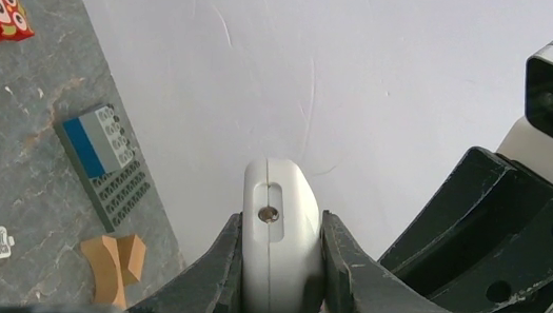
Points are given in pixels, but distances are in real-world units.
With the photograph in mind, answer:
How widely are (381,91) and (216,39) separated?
0.859 ft

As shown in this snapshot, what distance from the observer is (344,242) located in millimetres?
114

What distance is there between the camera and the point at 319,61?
68.8 cm

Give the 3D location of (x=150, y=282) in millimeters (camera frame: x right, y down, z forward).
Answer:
(-155, 156, 560)

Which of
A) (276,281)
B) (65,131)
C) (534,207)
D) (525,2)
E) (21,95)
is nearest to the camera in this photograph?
(276,281)

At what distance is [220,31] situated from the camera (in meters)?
0.690

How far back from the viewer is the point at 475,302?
0.556ft

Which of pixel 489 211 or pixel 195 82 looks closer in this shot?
pixel 489 211

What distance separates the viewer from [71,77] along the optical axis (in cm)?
53.7

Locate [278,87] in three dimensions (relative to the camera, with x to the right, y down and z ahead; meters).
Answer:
(0.004, -0.104, 0.697)

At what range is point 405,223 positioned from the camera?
715 millimetres

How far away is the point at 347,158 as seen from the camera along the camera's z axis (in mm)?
707

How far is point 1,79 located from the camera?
41.8cm

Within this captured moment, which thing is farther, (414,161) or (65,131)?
(414,161)

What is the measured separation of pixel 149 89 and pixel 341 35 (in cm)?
30.3

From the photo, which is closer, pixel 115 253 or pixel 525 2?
pixel 115 253

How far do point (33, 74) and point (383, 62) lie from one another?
46.4 centimetres

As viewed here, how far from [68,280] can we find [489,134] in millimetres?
602

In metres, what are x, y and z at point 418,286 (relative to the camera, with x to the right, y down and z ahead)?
(0.061, 0.055, 0.189)

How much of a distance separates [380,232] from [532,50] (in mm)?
359

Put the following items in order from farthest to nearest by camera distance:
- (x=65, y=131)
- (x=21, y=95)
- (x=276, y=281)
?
(x=65, y=131) > (x=21, y=95) > (x=276, y=281)

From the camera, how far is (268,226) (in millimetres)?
109

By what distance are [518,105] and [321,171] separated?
31.7 cm
